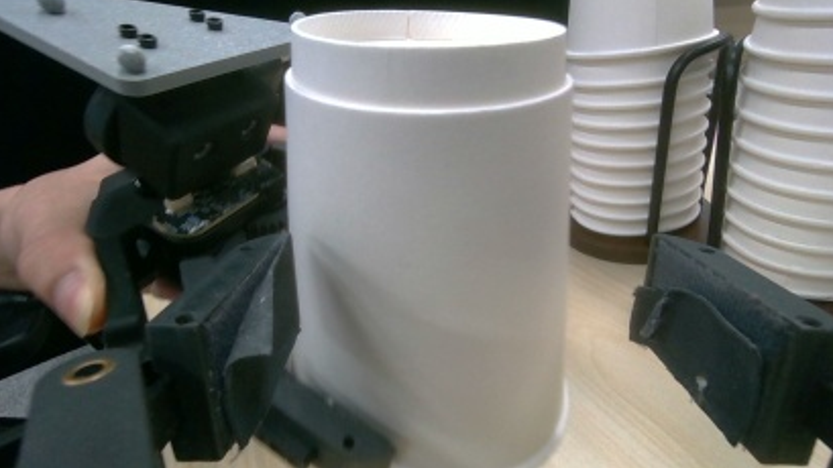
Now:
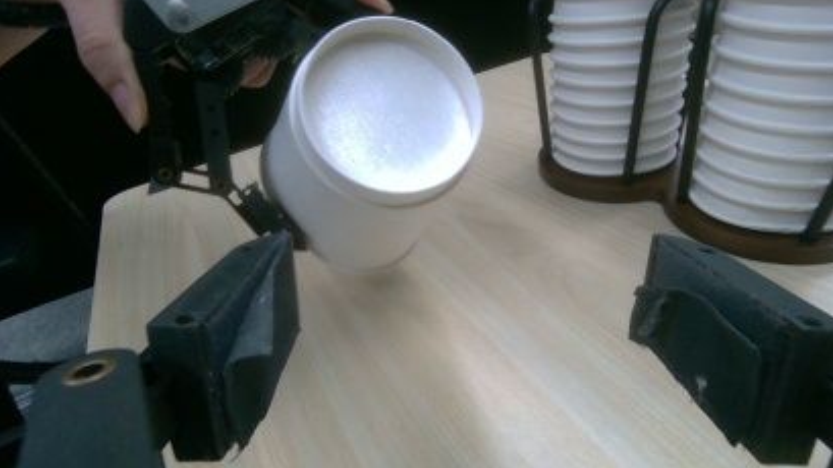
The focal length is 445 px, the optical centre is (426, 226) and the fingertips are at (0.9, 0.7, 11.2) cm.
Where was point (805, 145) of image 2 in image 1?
out of view
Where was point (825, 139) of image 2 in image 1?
out of view
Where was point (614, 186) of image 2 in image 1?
[638, 246]
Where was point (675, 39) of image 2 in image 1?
[694, 99]
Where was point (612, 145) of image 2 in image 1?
[634, 205]
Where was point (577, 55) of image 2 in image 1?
[595, 118]
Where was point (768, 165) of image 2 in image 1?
[805, 232]
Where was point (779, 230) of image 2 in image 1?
[824, 298]
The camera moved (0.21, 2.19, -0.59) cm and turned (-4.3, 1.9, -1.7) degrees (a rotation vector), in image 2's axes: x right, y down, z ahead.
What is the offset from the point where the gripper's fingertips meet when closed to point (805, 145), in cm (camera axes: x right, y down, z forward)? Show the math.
Same point in image 1: out of view, so can't triangulate
Depth by eye: about 20.4 cm
Right of the camera: about 17.6 cm
Down from the camera: about -3.8 cm
Offset = (right, down, depth) - fingertips = (17.6, -3.8, 20.4) - (0.9, 0.7, 11.2) = (16.7, -4.5, 9.2) cm
If I closed now, would that point be between the fingertips? no
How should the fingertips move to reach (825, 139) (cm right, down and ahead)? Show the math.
Same point in image 1: out of view, so can't triangulate
Depth by eye: about 20.0 cm
Right of the camera: about 18.1 cm
Down from the camera: about -4.0 cm
Offset = (right, down, depth) - fingertips = (18.1, -4.0, 20.0) - (0.9, 0.7, 11.2) = (17.2, -4.7, 8.8) cm
If I closed now, would that point be between the fingertips? no
